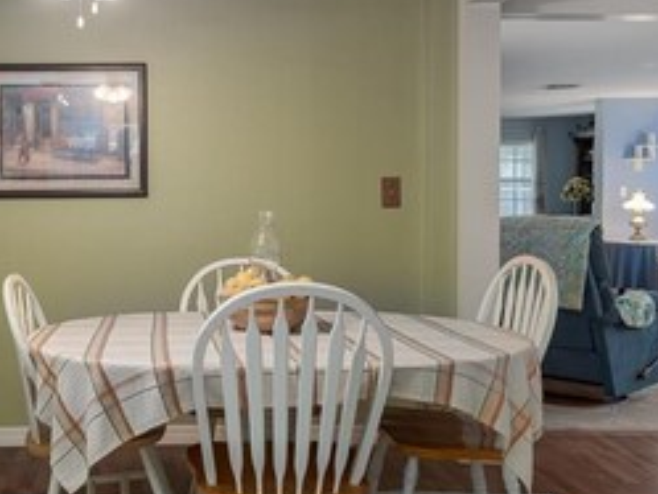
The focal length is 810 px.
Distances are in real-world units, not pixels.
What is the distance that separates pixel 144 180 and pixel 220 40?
2.42ft

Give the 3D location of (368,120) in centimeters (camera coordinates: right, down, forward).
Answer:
(16, -60, 388)

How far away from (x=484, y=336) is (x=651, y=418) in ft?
7.80

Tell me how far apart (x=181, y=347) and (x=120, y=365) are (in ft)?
0.88

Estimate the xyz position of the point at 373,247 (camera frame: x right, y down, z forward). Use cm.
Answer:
(18, -1, 392)

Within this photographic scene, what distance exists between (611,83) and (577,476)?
586 cm

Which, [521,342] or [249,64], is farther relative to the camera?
[249,64]

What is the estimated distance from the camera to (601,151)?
32.6ft

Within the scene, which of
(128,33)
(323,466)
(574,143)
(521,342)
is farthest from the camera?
(574,143)

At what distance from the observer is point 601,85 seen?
29.1 ft

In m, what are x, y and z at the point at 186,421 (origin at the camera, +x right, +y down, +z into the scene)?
(-0.54, 0.65, 3.03)

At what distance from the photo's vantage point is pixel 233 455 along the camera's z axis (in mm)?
1978

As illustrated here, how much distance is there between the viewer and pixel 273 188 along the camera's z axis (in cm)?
380

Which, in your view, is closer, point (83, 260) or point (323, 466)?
point (323, 466)

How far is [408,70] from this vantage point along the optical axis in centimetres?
391

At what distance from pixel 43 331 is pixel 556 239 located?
3.28 m

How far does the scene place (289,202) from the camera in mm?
3819

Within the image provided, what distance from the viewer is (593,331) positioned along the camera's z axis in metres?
4.85

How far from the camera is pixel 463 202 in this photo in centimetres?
376

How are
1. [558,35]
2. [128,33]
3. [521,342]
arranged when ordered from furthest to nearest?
1. [558,35]
2. [128,33]
3. [521,342]

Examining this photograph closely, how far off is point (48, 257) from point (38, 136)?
22.2 inches

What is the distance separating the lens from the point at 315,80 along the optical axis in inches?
150

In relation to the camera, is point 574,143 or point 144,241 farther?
point 574,143
